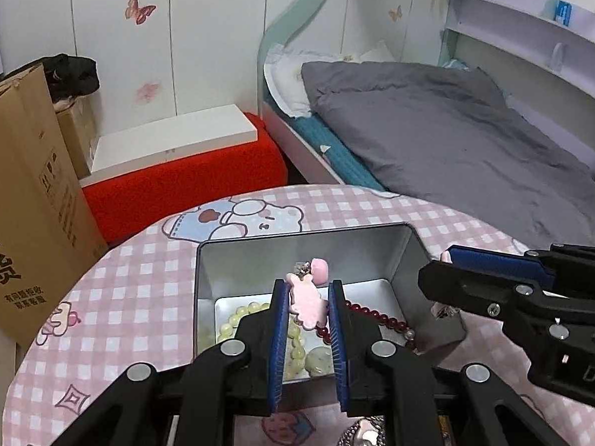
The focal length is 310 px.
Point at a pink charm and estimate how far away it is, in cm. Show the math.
Pixel: (310, 309)
Opposite edges: (304, 275), (310, 330)
Span in the image = √((310 - 304)² + (330 - 275)²) = 55 px
Actual span ≈ 2.3 cm
Depth = focal length · actual span / span in the image = 310 · 2.3 / 55 = 13.0 cm
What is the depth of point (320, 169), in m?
0.974
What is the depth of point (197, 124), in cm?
113.4
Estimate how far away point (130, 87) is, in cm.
102.6
